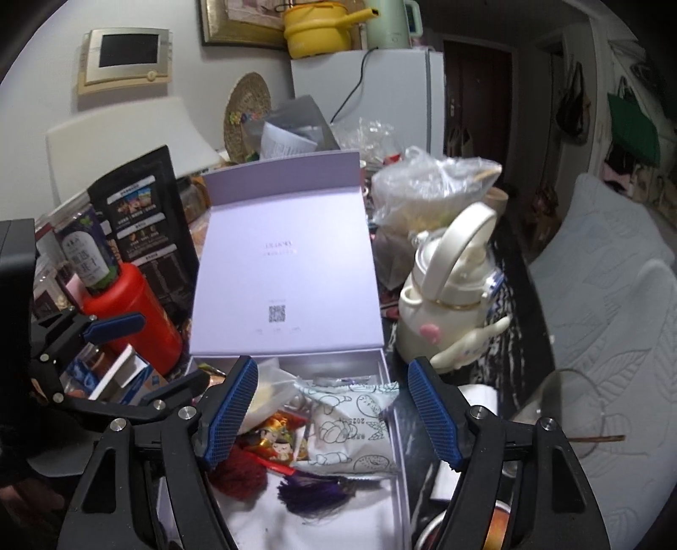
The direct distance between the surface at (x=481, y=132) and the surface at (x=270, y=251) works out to 3.602 metres.
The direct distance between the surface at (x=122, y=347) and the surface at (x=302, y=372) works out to 0.236 metres.
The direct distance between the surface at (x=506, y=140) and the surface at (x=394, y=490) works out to 3.825 metres.
